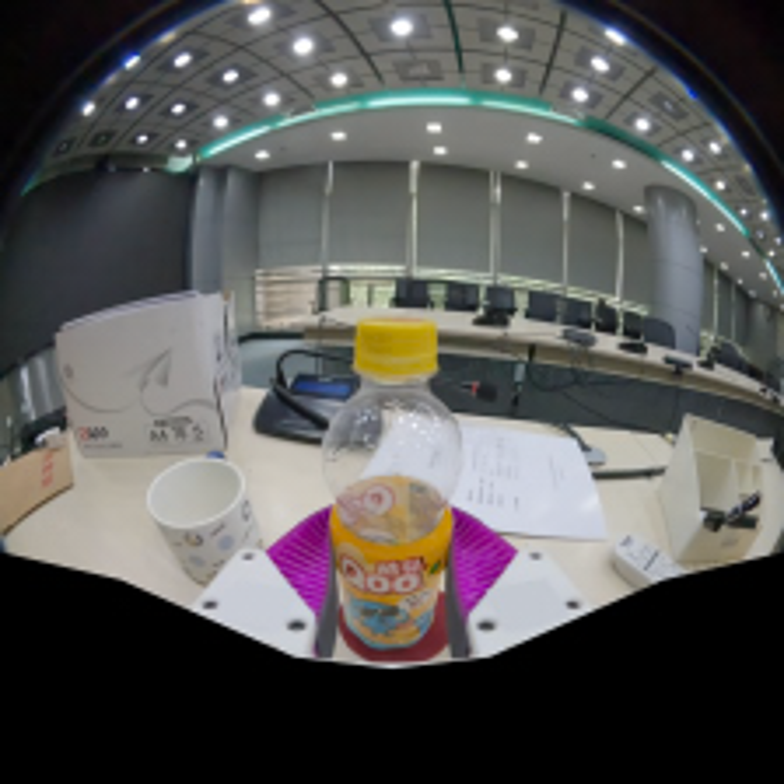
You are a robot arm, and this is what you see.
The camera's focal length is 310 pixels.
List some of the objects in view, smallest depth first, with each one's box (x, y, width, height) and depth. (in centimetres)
- white paper cup: [147, 458, 112, 126], 24.5 cm
- white printed paper: [452, 427, 154, 112], 34.0 cm
- black office chair: [560, 298, 32, 31], 422.3 cm
- black office chair: [525, 290, 31, 32], 428.6 cm
- black office chair: [595, 304, 25, 32], 444.6 cm
- black office chair: [392, 280, 42, 28], 445.3 cm
- black office chair: [444, 284, 22, 28], 446.1 cm
- black office chair: [623, 312, 21, 28], 449.6 cm
- black office chair: [486, 287, 32, 28], 452.7 cm

